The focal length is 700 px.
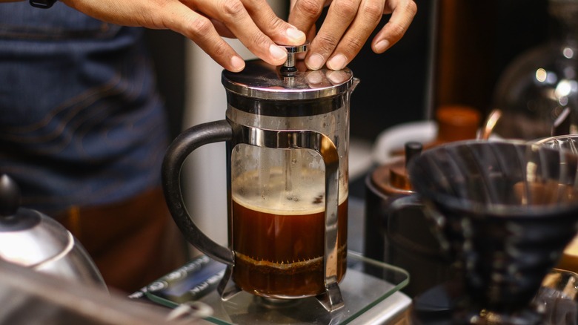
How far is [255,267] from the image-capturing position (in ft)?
2.52

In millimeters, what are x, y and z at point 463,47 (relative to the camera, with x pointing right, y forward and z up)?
(453, 1819, 299)

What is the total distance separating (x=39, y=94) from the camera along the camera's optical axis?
1.34m

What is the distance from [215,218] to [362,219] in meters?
1.35

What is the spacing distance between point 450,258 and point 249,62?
0.34 meters

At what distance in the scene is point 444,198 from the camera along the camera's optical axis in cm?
54

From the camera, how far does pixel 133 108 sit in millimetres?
1510

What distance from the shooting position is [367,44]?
2.44m

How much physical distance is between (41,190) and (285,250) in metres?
0.81

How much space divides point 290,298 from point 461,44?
4.01ft

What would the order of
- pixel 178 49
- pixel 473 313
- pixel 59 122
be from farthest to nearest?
pixel 178 49
pixel 59 122
pixel 473 313

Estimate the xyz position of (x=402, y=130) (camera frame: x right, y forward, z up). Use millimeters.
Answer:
(252, 1563, 70)

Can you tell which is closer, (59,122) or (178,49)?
(59,122)

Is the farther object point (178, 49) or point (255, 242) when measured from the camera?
point (178, 49)

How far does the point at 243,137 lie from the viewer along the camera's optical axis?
732 mm

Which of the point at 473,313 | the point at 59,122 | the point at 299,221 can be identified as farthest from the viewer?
the point at 59,122

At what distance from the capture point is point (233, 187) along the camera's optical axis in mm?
770

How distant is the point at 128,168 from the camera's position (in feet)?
4.93

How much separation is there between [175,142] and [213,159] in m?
1.83

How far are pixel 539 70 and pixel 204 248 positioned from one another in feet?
3.20

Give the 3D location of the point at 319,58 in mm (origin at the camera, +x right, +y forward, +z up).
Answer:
(35, 787, 116)

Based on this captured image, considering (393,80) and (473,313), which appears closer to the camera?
(473,313)

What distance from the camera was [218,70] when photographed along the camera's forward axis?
2402mm
